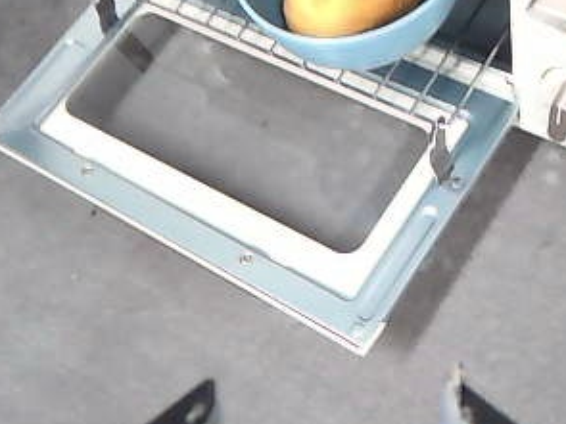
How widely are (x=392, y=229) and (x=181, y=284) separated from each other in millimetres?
131

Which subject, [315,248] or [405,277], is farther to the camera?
[315,248]

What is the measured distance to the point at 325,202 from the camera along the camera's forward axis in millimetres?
520

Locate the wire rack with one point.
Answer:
(206, 16)

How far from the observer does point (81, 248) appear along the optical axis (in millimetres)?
548

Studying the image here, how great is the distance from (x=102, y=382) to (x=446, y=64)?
0.869 ft

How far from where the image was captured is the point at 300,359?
47.7cm

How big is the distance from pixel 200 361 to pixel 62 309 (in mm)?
98

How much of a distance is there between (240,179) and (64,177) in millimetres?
108

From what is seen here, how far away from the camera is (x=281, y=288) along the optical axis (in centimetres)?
48.8

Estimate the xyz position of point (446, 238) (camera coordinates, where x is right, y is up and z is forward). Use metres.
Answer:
(0.093, -0.015, 0.487)

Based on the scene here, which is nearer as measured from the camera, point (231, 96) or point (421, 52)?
point (421, 52)

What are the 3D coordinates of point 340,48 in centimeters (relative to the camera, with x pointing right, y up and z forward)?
(2.7, 7.6, 40.4)

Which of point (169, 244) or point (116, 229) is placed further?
point (116, 229)

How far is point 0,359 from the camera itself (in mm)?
525

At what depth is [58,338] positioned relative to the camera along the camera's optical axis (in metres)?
0.522

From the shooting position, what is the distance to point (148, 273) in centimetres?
52.8

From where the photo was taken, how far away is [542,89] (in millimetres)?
429
